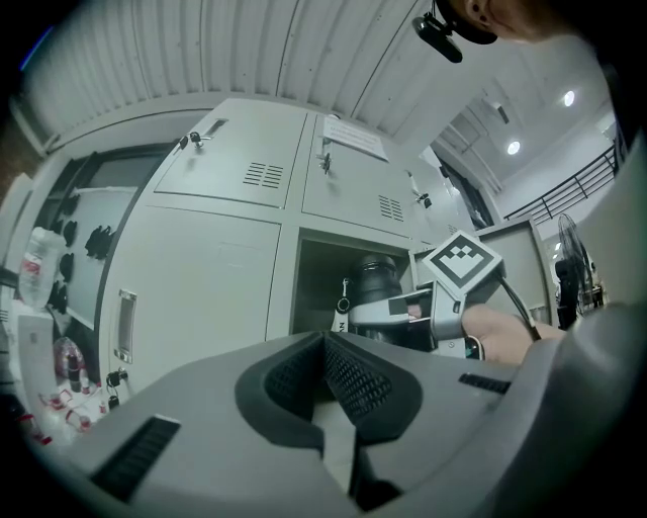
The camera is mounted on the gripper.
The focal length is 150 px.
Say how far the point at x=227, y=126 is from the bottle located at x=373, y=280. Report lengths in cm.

Around 49.9 cm, point to point.

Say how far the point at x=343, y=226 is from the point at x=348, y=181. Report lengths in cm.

Around 12.8 cm, point to point.

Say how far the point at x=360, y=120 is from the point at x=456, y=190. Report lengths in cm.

Around 120.0 cm, point to point.

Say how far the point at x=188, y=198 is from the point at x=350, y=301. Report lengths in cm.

Around 33.6 cm, point to point.

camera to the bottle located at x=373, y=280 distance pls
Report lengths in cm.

Close to 22.9 cm.

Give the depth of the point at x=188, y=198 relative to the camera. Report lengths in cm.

The camera is 20.8 cm from the point at x=188, y=198.

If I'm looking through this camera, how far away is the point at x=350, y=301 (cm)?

Depth: 24.9 cm.

